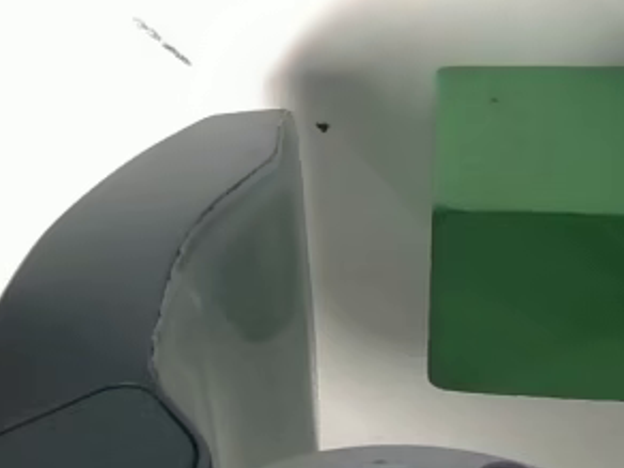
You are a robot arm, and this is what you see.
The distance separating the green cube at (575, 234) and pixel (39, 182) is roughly 113 millimeters.
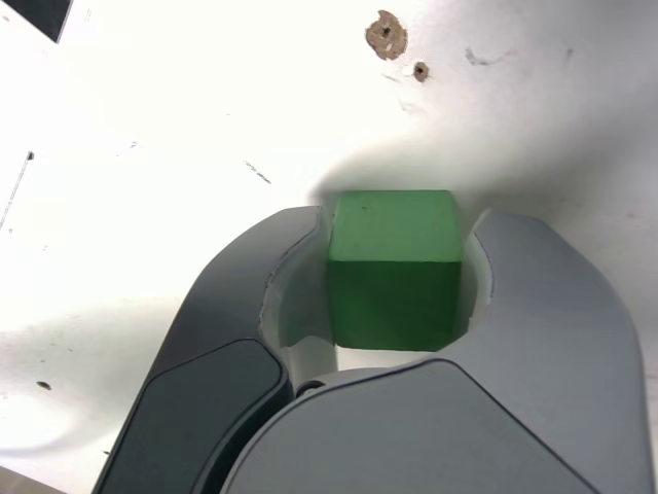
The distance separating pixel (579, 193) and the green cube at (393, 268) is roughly 75 millimeters.
